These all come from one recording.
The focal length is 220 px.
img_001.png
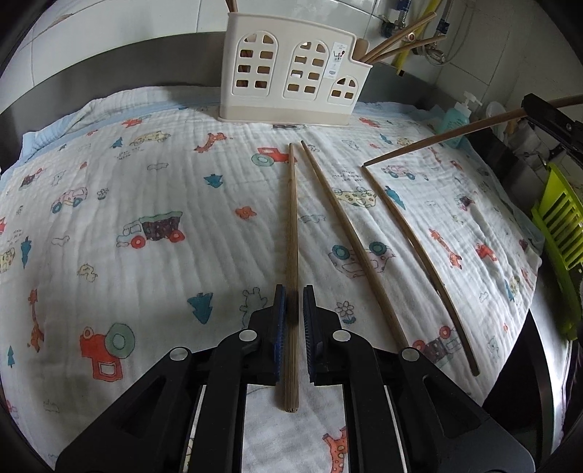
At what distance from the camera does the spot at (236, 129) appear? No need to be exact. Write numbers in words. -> Nine inches.
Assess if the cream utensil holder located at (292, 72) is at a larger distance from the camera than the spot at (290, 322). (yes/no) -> Yes.
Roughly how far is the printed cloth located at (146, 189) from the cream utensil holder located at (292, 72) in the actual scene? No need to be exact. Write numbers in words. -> Eight inches.
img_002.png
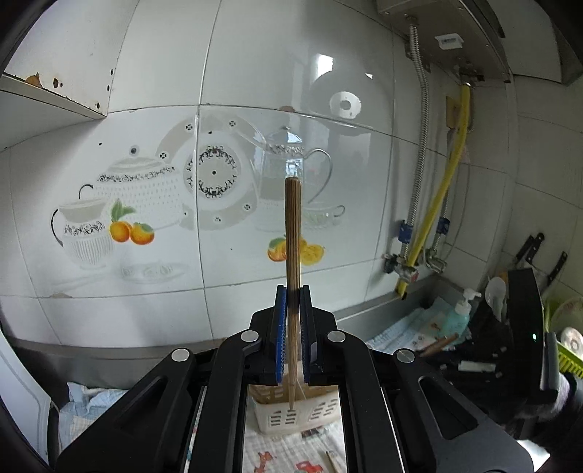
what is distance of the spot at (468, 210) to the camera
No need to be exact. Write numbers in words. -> Twenty inches.
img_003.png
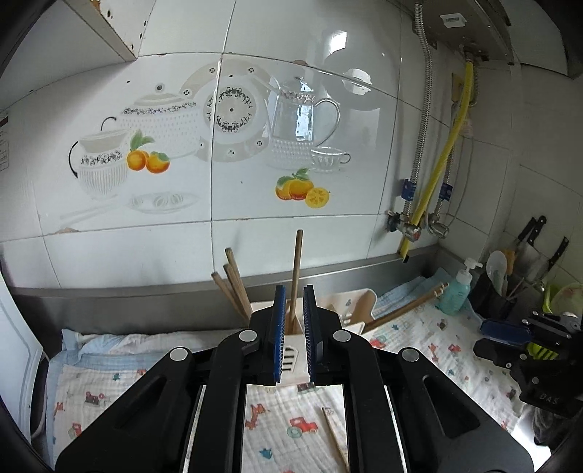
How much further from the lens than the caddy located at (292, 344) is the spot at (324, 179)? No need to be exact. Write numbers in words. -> Five inches.
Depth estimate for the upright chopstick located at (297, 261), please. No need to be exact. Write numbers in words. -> Twelve inches.
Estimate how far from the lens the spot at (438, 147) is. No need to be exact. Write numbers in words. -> Eighteen inches.
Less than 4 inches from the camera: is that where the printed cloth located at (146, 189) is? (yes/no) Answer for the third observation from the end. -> No.
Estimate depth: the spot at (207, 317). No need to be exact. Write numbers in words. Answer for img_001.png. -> Four inches.
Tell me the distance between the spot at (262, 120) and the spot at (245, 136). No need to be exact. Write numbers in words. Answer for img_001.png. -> Two inches.
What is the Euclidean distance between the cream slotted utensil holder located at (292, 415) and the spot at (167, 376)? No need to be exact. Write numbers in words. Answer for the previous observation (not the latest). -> Eleven inches.
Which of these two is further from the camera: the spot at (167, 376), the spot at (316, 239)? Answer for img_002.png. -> The spot at (316, 239).
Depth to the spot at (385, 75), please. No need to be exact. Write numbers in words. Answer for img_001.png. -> Fifteen inches.
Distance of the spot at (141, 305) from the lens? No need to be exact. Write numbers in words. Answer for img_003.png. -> Twelve inches.
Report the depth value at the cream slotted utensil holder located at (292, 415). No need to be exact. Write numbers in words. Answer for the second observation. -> Nine inches.
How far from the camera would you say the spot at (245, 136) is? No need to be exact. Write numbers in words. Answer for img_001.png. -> Nine inches.
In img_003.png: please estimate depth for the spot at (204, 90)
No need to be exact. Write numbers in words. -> Nine inches.
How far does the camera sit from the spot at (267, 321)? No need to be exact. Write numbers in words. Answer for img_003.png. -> Four inches.
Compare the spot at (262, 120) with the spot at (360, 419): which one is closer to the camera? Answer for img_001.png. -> The spot at (360, 419).
